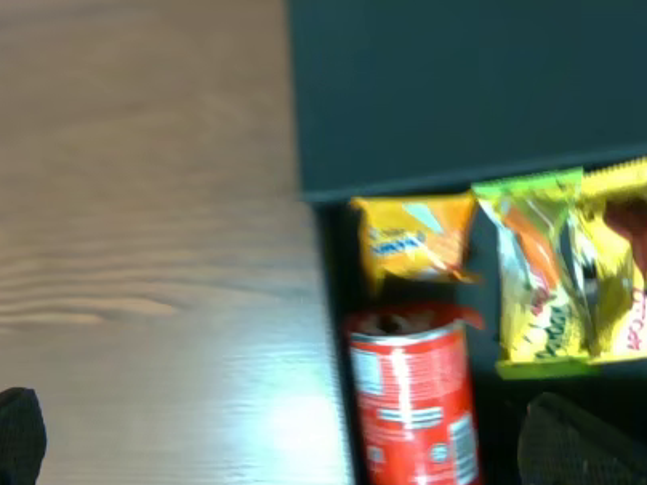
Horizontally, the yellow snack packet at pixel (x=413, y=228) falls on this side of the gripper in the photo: right
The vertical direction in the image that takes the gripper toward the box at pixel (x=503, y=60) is up.
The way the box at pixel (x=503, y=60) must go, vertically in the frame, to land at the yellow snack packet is down.
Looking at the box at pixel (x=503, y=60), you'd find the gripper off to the left in this shot.
